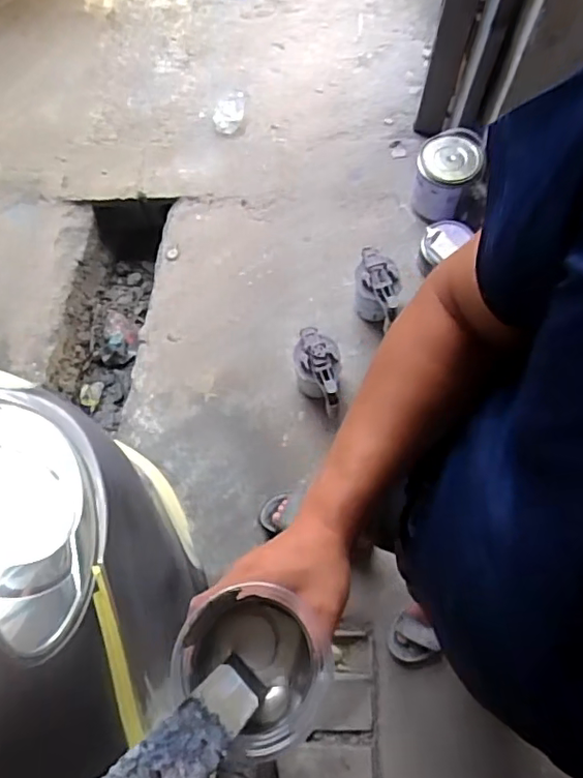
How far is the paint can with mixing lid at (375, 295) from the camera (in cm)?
144.4
